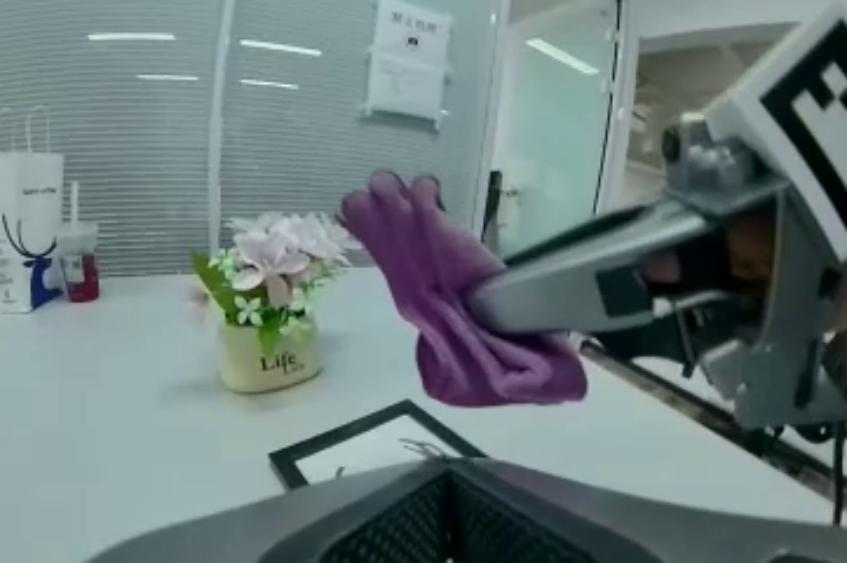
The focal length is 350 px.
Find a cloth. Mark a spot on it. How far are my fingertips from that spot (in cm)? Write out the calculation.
Where the fingertips would meet: pixel (468, 442), depth ≈ 11.0 cm
Cloth: pixel (461, 306), depth ≈ 15.9 cm
Ahead = object depth - fingertip depth = 15.9 - 11.0 = 4.9 cm
Right of the fingertips ≈ 0.0 cm
Down from the fingertips ≈ -4.2 cm
Total distance = sqrt(ahead^2 + right^2 + down^2) = sqrt(4.9^2 + 0.0^2 + (-4.2)^2) = 6.5 cm
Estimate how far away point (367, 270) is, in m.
0.90
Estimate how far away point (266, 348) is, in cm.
30.6
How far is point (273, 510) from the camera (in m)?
0.07
